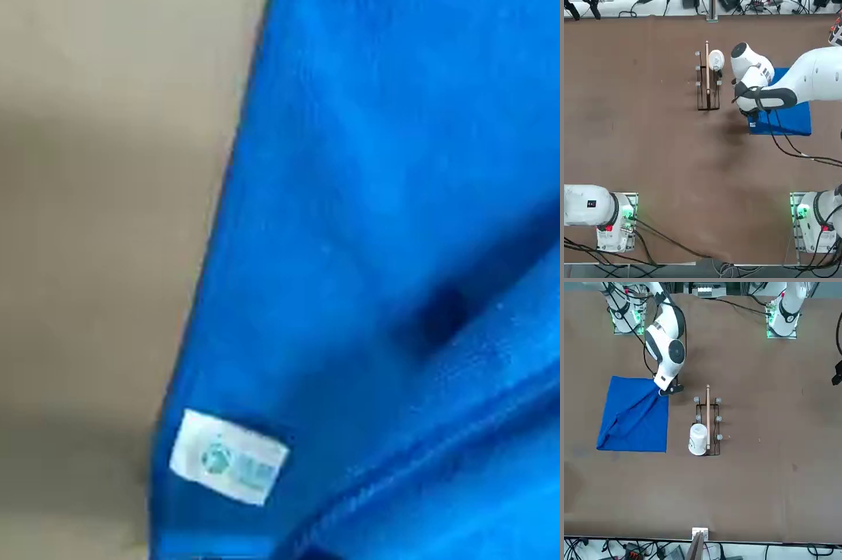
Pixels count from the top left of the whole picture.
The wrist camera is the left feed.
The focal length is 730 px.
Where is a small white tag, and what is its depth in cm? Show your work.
Location: (231, 457)
Edges: (176, 438), (277, 479)
Apparent span = √((277 − 176)² + (479 − 438)²) = 109 px
Physical span ≈ 3.6 cm
Depth = focal length × physical span / apparent span = 730 × 3.6 / 109 = 24.1 cm
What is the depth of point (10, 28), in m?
0.168
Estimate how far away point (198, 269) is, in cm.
20.7
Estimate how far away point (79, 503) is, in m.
0.228
